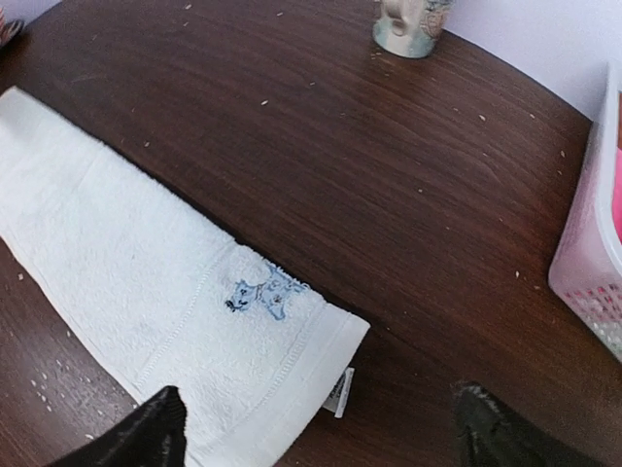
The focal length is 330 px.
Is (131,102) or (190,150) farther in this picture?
(131,102)

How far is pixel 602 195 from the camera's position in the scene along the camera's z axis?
14.2cm

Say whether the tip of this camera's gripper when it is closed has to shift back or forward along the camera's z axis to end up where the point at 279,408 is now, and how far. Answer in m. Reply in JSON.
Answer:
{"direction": "forward", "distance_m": 0.080}

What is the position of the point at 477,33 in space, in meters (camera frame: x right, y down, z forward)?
(0.224, -0.273, 0.361)

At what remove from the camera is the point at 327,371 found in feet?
0.585

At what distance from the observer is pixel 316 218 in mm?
238

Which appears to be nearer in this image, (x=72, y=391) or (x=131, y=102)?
(x=72, y=391)

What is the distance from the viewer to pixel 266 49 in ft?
1.061

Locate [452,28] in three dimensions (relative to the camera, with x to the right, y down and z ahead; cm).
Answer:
(19.3, -28.6, 37.7)

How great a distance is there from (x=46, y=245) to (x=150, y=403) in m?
0.221

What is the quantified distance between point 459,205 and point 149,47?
0.384 m

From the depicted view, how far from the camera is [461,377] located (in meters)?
0.195

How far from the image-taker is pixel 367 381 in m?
0.192

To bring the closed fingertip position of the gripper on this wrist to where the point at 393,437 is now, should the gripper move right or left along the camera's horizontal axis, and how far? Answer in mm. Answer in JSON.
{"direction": "right", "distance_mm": 47}

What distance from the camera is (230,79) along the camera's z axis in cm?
29.8

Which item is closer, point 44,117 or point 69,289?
point 69,289

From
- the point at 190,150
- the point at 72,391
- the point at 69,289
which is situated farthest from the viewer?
the point at 190,150

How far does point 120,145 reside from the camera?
25.5 cm

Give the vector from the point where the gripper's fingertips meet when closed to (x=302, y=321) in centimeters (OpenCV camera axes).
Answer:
(-0.9, -0.1, 9.8)

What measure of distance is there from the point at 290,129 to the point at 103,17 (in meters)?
0.401

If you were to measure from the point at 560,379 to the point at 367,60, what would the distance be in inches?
14.19

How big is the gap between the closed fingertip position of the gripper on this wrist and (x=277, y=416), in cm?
9.7

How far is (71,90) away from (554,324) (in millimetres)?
541

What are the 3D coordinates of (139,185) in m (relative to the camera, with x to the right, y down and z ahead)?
(-0.140, -0.036, 0.234)

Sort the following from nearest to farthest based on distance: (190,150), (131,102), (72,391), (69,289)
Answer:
(72,391) → (69,289) → (190,150) → (131,102)

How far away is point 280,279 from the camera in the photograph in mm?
207

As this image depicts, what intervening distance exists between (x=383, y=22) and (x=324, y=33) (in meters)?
0.073
